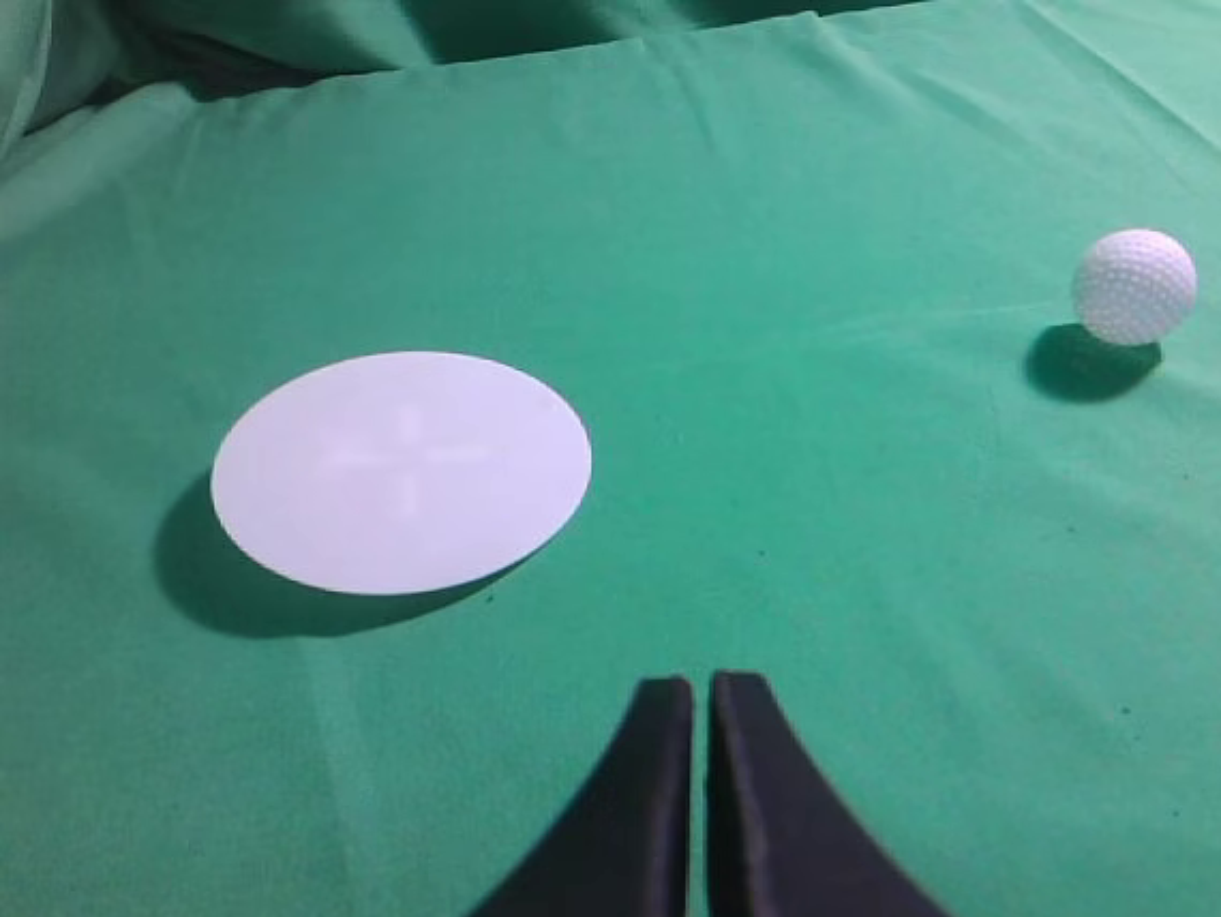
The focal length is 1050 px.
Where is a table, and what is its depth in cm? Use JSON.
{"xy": [815, 427], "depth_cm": 35.5}
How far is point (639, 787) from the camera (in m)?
0.090
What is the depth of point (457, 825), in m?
0.251
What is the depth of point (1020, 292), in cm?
40.9
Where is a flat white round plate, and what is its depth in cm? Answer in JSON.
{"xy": [399, 468], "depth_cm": 34.3}
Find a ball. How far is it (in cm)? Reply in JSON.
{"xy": [1136, 286], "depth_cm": 35.1}
